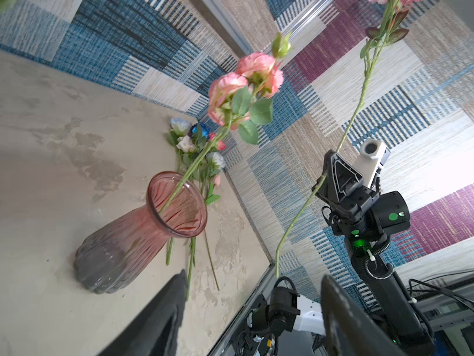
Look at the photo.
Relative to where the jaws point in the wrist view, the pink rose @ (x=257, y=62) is ninety-one millimetres up.
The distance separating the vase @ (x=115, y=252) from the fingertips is two hundred ninety millimetres.
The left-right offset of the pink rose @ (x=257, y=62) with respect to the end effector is ten millimetres to the right.
